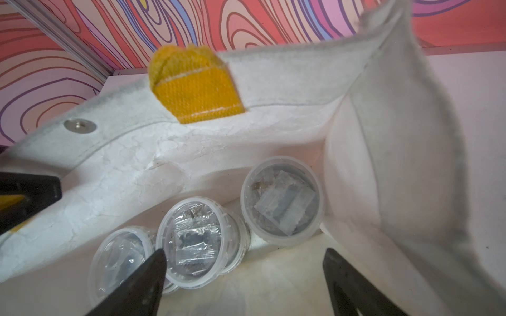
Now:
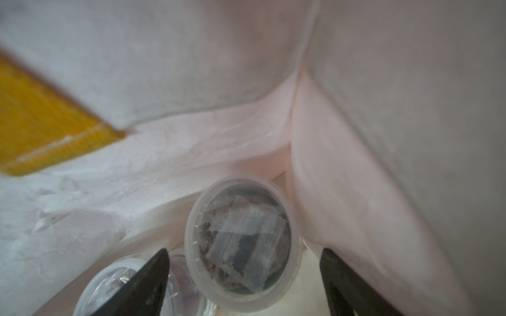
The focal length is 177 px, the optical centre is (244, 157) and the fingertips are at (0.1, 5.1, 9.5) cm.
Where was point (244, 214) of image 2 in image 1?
[285, 184]
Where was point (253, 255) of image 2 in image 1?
[288, 211]
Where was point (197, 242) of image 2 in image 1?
[248, 197]
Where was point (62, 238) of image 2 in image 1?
[155, 178]
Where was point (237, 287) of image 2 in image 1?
[273, 230]
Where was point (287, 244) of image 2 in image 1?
[314, 208]
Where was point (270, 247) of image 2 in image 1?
[301, 208]
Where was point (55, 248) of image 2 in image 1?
[150, 183]
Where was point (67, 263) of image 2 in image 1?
[151, 195]
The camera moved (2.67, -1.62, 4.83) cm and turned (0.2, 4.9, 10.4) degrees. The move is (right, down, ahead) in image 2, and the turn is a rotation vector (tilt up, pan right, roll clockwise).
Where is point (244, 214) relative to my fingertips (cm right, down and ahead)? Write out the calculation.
In image 1: (285, 184)
Lens distortion: small
Corrected for the turn = (285, 184) rotated by (-0.2, -4.9, -10.4) degrees = (274, 178)
Shift in y = 178 - 214 = -36 px
Pixels from centre = 178 - 157 = 21 px
Depth = (focal length * move down - pixels from centre * move ahead) / shift = (177 * (-1.62) - 21 * 4.83) / (-36) = (-286.74 - 101.43) / (-36) = -388.17 / (-36) = 10.8 cm
Right of the camera ≈ 0.0 cm
Down from the camera ≈ 3.2 cm
Offset = (right, down, depth) - fingertips = (0.0, 3.2, 10.8) - (0.1, 5.1, 9.5) = (-0.1, -1.9, 1.3) cm
If I closed now, would that point be between the fingertips? no
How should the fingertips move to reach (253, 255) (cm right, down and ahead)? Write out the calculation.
In image 1: (288, 211)
Lens distortion: small
Corrected for the turn = (288, 211) rotated by (-0.2, -4.9, -10.4) degrees = (281, 203)
Shift in y = 203 - 255 = -52 px
Pixels from centre = 203 - 157 = 46 px
Depth = (focal length * move down - pixels from centre * move ahead) / shift = (177 * (-1.62) - 46 * 4.83) / (-52) = (-286.74 - 222.18) / (-52) = -508.92 / (-52) = 9.8 cm
Right of the camera ≈ 0.5 cm
Down from the camera ≈ 5.0 cm
Offset = (right, down, depth) - fingertips = (0.5, 5.0, 9.8) - (0.1, 5.1, 9.5) = (0.4, -0.1, 0.3) cm
If I closed now, would that point be between the fingertips? yes
